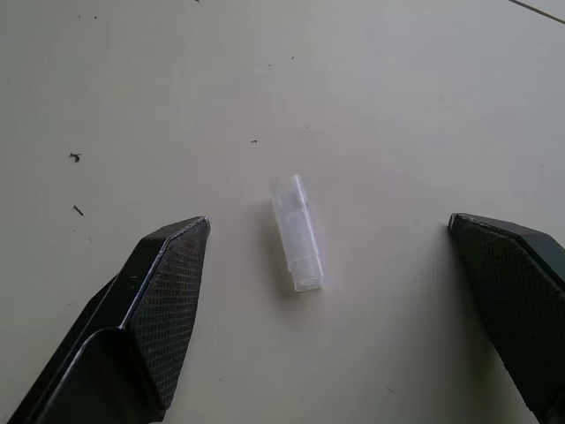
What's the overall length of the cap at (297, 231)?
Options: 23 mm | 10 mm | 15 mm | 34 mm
34 mm
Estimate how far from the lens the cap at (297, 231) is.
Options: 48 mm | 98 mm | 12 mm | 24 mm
98 mm
